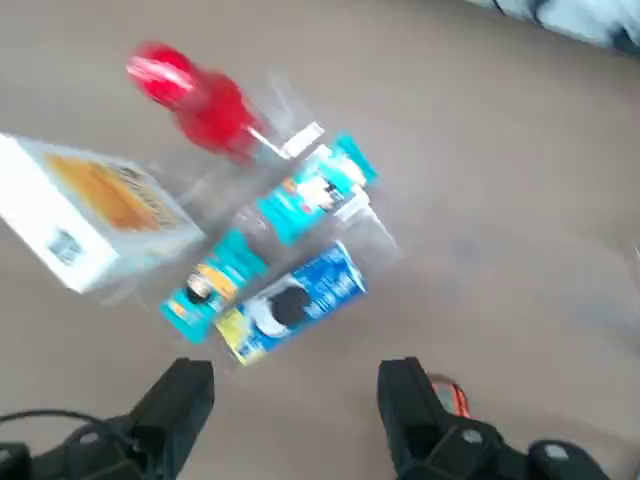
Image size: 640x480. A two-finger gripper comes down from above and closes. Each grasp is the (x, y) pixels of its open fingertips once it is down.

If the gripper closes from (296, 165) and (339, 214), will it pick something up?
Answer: Yes

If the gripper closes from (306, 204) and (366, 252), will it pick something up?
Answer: No

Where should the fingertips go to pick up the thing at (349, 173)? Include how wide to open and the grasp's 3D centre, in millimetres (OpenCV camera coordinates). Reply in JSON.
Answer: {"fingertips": [[294, 164], [336, 217]], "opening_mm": 75, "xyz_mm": [-8, -58, 427]}

